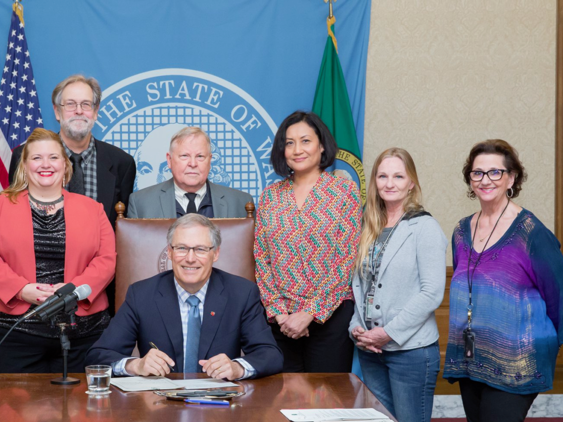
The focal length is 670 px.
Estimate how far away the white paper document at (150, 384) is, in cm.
205.9
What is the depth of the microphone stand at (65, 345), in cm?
210.2
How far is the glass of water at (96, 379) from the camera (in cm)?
197.8
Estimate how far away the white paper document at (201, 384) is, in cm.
205.7
